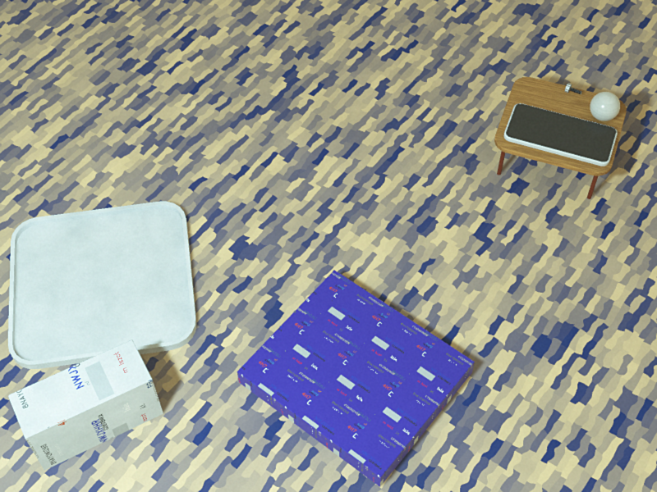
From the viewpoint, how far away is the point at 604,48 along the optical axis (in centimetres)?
169.0

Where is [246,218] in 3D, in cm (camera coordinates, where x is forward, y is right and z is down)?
(149.2, -12.0, -4.1)

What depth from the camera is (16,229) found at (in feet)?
4.816

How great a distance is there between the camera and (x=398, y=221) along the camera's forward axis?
4.875ft

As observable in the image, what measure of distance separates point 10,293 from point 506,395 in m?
0.690

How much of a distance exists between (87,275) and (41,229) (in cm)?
11.3

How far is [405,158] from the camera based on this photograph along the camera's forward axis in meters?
1.556

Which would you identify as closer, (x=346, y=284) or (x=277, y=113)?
(x=346, y=284)

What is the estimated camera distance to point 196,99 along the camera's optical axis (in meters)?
1.631

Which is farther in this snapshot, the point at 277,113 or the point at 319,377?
the point at 277,113

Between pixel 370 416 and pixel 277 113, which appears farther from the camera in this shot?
pixel 277 113

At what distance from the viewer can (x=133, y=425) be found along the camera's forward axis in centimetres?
129.4

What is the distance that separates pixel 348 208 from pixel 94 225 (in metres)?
0.374

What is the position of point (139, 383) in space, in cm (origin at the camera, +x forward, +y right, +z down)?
(122.9, -23.0, 16.7)

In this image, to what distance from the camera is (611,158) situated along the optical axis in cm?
145.4

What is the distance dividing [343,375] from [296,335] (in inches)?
3.35

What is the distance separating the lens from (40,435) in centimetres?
120.1
